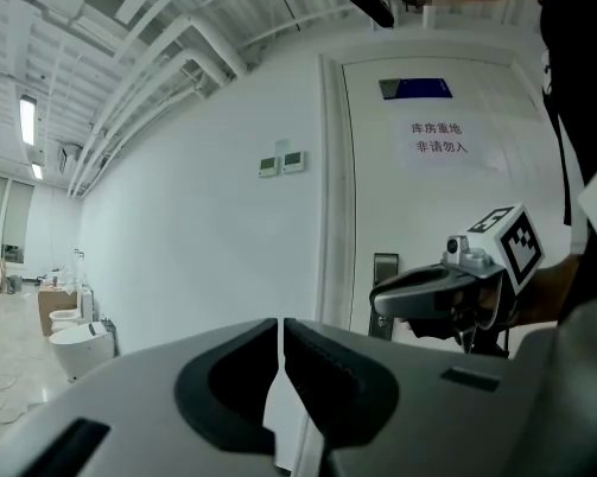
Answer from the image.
In terms of depth, which comes first from the camera: point (137, 146) or point (246, 256)?
Answer: point (246, 256)
point (173, 154) or point (203, 312) nearer to camera
Answer: point (203, 312)
Tell me if point (150, 334) is farther away than point (304, 218). Write 1 for yes and 0 for no.
Answer: 1
What is the distance between point (304, 218) and point (203, 312), measured point to point? Give it in cm.
Answer: 63.9
